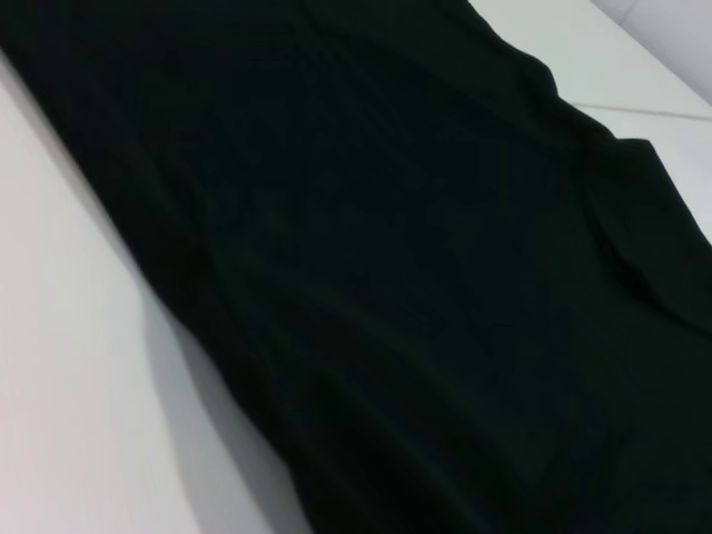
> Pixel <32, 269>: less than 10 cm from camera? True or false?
False
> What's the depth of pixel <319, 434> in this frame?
24.9 cm
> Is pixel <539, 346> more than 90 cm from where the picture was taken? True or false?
False
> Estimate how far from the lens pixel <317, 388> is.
25.9 cm
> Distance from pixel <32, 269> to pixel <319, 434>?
12.3 cm
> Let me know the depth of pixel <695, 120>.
80.3 cm
